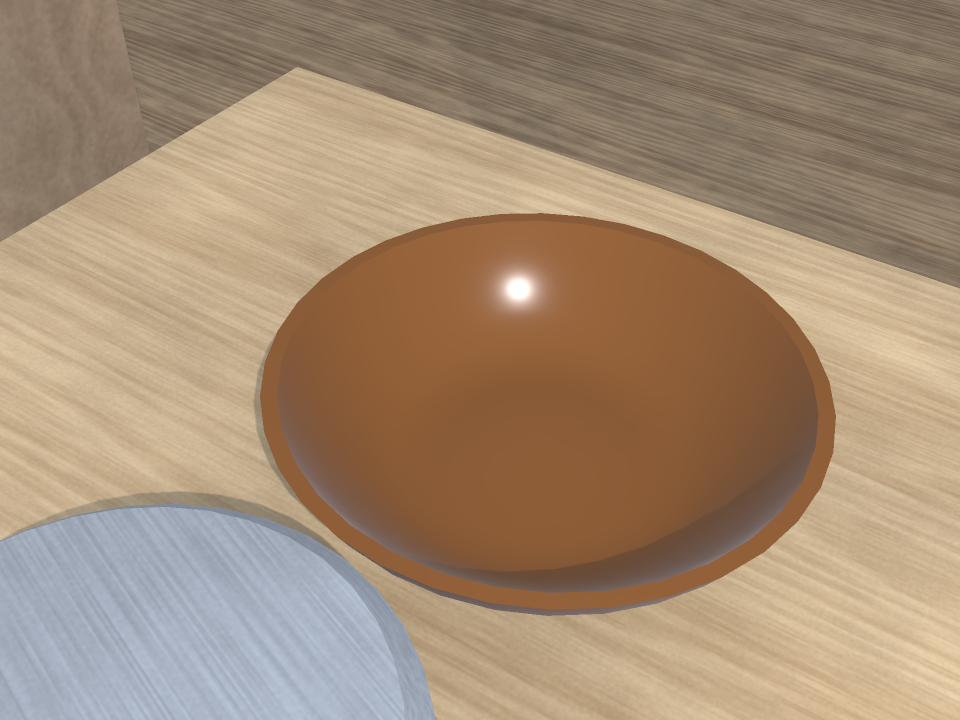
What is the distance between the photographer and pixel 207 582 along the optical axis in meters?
0.148

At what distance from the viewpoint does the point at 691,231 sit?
276 mm

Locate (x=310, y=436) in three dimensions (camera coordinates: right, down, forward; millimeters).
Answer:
(-31, 14, 193)

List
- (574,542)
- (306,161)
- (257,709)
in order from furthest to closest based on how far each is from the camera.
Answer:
(306,161), (574,542), (257,709)

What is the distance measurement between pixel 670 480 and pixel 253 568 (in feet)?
0.291

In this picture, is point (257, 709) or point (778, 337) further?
point (778, 337)

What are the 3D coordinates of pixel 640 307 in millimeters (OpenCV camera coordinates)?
(35, -11, 228)

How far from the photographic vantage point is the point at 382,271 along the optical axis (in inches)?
8.72

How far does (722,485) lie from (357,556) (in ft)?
0.227

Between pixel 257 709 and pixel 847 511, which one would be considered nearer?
pixel 257 709

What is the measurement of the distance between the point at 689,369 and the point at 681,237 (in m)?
0.064

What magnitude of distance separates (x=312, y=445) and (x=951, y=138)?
1.661 metres

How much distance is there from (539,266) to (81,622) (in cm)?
12.5

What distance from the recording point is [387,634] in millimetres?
143

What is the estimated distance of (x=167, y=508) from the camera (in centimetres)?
15.8

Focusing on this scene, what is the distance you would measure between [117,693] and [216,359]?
4.31 inches

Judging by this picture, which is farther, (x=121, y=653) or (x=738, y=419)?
(x=738, y=419)

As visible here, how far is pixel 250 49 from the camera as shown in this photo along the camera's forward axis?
181.1cm

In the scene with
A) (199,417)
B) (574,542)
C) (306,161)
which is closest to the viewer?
(574,542)

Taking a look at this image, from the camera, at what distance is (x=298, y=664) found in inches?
5.47

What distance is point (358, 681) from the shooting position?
0.137m

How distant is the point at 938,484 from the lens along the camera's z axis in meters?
0.212

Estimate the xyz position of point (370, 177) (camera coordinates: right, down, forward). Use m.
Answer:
(-0.030, -0.050, 0.292)
